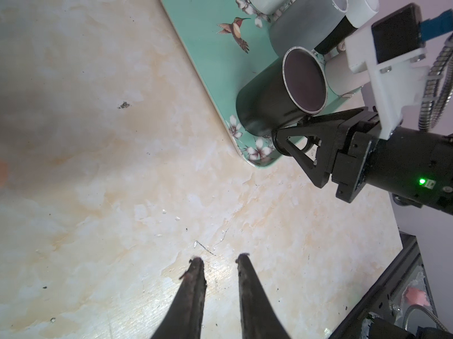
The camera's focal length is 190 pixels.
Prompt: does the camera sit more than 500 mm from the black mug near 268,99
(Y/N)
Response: N

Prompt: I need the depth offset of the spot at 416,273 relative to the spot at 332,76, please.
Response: approximately 107 mm

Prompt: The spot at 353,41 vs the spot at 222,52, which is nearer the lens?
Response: the spot at 353,41

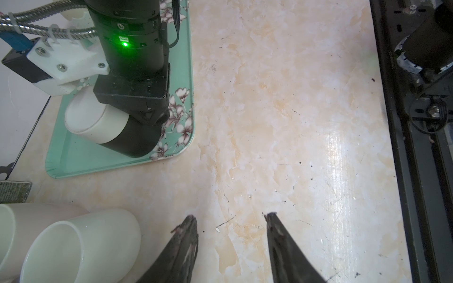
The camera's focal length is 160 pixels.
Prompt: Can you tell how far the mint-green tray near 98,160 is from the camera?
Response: approximately 303 mm

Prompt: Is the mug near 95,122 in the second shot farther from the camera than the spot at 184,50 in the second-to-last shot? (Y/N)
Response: N

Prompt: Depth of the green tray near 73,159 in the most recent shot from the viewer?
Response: approximately 314 mm

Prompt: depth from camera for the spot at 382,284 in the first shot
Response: approximately 443 mm

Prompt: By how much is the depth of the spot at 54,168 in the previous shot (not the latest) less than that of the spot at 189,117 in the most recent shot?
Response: 117 mm

